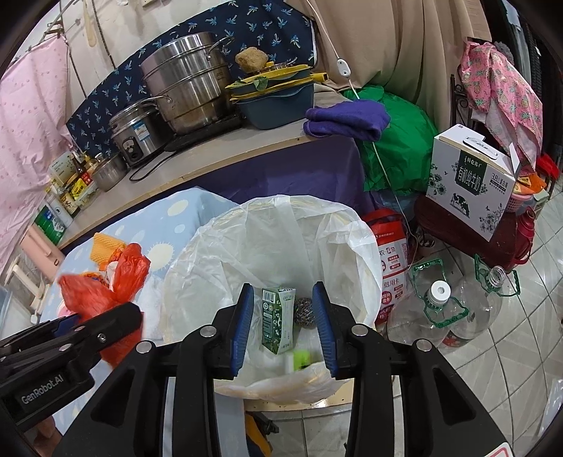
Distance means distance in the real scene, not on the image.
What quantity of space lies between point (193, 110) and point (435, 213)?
0.82 metres

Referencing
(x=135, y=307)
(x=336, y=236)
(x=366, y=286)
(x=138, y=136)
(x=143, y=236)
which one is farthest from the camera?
(x=138, y=136)

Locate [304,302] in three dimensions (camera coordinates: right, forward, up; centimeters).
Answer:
(4.2, 41.0, -12.9)

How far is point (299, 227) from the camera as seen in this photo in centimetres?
31.1

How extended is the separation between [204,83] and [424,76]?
854mm

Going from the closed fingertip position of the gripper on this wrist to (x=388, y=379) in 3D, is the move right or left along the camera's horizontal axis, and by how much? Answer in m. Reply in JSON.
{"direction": "right", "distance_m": 0.032}

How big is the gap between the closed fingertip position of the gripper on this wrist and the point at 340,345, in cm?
6.0

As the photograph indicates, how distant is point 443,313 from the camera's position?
1.344 ft

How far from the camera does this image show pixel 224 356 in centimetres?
6.8

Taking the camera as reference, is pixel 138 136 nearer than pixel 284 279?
No

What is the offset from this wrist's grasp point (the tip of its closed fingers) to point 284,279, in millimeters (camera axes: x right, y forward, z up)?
(2, 263, -42)

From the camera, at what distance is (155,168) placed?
605mm

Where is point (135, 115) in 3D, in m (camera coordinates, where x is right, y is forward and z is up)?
(-0.580, 0.612, 0.477)

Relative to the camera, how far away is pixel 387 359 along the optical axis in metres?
0.06

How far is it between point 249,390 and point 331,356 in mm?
116

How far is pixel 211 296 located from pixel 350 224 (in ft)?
0.73

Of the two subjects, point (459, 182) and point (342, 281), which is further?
point (459, 182)

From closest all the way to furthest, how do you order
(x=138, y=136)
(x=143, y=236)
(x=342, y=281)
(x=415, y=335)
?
(x=342, y=281)
(x=143, y=236)
(x=415, y=335)
(x=138, y=136)

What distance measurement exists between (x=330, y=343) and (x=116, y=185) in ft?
3.20

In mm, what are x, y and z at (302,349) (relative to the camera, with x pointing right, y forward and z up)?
(36, 354, -205)

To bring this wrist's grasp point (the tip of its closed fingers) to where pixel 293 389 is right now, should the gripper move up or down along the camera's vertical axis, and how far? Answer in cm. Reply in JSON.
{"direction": "down", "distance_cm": 8.0}

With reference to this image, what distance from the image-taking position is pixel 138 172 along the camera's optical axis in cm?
66.9

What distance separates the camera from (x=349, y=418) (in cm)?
58.2

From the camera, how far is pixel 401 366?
6.2 cm

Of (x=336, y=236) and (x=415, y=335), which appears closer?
(x=336, y=236)

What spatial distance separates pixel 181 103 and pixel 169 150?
0.16m

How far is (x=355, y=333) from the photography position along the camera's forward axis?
0.07m
